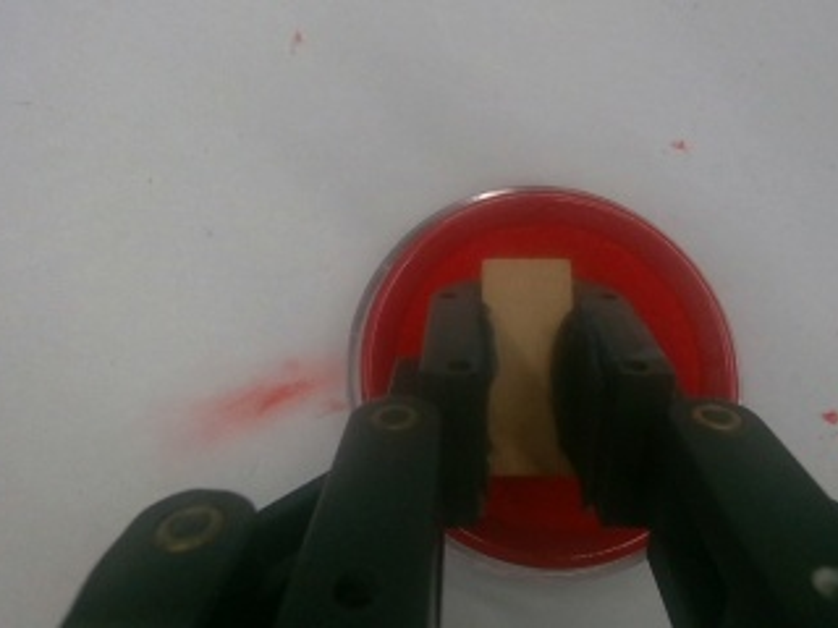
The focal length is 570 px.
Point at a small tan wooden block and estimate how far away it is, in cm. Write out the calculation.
Pixel: (525, 283)
Opposite edges: (527, 260), (527, 474)
Size in the image = 474 - 260 = 214 px
Actual size ~ 3.5 cm
Distance from the camera = focal length * actual size / size in the image = 570 * 3.5 / 214 = 9.3 cm
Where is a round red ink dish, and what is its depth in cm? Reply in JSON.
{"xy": [540, 532], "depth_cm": 10.5}
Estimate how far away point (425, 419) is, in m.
0.071
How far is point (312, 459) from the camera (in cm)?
11.9
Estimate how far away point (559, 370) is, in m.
0.093
